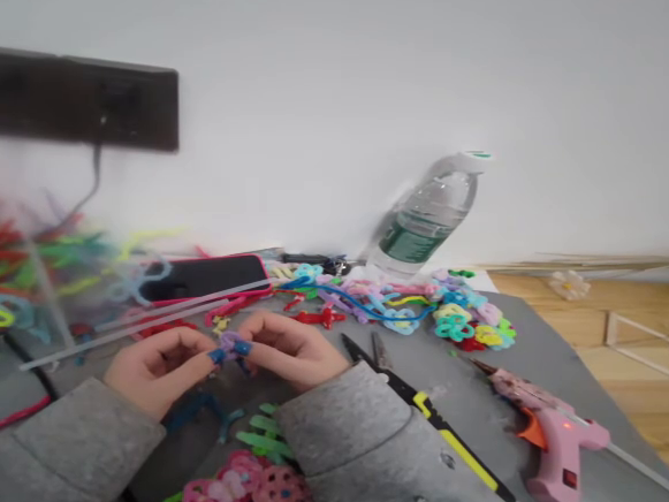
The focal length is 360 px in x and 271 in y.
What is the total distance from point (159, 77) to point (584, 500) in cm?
57.4

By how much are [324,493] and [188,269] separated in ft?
1.43

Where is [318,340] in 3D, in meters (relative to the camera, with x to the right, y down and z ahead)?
(-0.015, 0.093, 0.278)

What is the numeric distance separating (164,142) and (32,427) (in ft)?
0.98

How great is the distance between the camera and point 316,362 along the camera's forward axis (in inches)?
10.12

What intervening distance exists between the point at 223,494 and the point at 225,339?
132mm

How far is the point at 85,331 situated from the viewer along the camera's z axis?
292 millimetres

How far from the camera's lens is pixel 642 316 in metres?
0.61

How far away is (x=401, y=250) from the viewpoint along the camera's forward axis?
438mm

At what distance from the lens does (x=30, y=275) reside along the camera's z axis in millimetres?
283

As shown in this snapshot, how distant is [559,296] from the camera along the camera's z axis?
588 millimetres

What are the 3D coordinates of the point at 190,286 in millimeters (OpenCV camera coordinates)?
(-240, 80, 556)

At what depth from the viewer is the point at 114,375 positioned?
212mm

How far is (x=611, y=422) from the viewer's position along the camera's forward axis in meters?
0.40

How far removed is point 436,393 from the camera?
1.181 ft

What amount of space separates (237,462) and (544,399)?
28.3 cm

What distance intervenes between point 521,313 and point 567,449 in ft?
0.72

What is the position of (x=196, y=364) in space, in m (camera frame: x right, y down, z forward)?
(-0.095, 0.105, 0.230)
